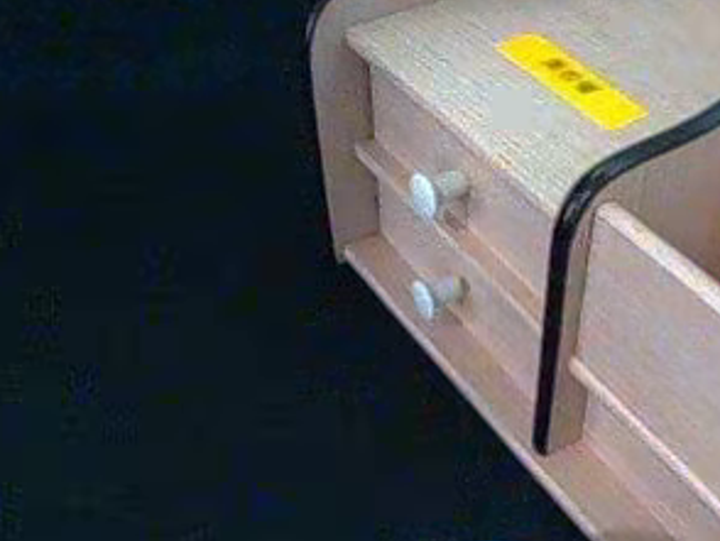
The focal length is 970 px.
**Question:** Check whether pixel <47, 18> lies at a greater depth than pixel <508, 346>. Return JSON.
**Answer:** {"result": true}

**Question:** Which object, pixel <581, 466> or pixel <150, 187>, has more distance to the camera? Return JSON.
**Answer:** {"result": "pixel <150, 187>"}

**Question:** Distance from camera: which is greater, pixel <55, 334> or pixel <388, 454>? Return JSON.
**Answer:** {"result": "pixel <55, 334>"}

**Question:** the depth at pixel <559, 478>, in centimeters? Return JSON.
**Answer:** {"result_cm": 25.3}

